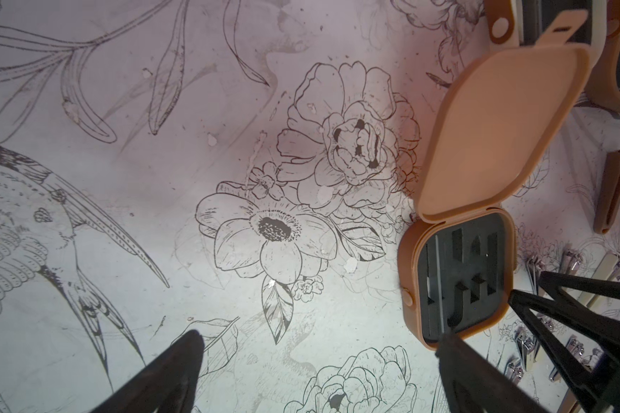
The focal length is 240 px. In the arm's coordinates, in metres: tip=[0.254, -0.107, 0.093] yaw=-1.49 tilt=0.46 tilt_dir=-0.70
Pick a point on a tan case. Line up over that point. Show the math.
Tan case: at (510, 98)
Spot straight below the gripper: (283, 267)
Error right in the picture ≈ 0.132 m
Error up in the picture ≈ 0.106 m
Picture right, in the arm's axes = (cos(yaw), sin(yaw)) = (cos(-1.49), sin(-1.49)) = (0.081, -0.997)
Picture up, in the arm's axes = (-sin(yaw), cos(yaw)) = (0.997, 0.081)
Move = error right × picture right + error up × picture up = 0.132 × (0.081, -0.997) + 0.106 × (0.997, 0.081) = (0.116, -0.123) m
New position = tip + move = (0.254, -0.107) + (0.116, -0.123) = (0.370, -0.230) m
Distance to move = √(0.116² + (-0.123)²) = 0.169 m
Lined up before the move (within 0.02 m)? 0.169 ≥ 0.02, so no
